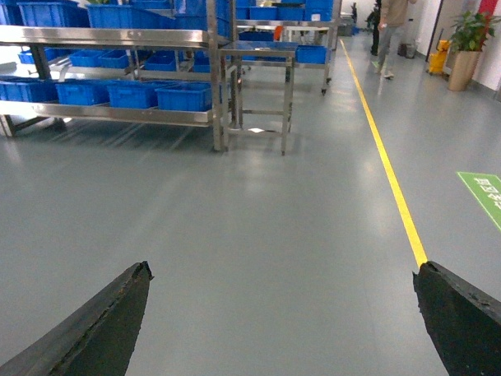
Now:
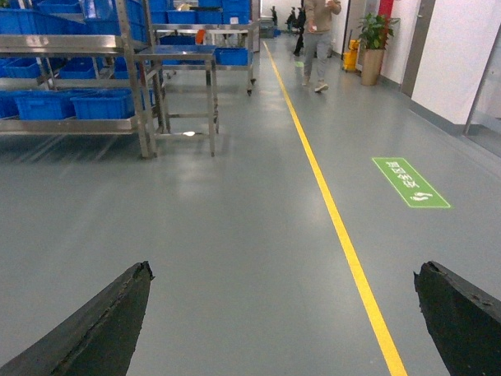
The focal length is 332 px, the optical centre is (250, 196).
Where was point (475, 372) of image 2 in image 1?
on the gripper
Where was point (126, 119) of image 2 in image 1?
[203, 112]
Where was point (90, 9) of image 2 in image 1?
[181, 5]
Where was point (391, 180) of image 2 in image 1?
[480, 199]
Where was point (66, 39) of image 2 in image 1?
[157, 33]
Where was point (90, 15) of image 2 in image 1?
[180, 10]
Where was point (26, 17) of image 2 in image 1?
[125, 12]
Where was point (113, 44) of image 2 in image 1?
[200, 39]
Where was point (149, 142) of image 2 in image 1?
[222, 136]
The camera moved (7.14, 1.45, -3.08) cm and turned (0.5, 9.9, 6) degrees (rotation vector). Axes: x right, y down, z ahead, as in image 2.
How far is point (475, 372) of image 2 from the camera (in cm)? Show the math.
Same point in image 1: it moves with the camera, so can't triangulate
Depth by eye ≈ 7.9 cm
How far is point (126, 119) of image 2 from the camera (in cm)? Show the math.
Same point in image 1: (203, 112)
Lens distortion: small
Without the rotation = (203, 112) rotated by (-0.5, -9.9, -6) degrees = (134, 120)
Shift in x = 134 - 126 = 8 px, too small to triangulate
Depth by eye ≈ 233.5 cm
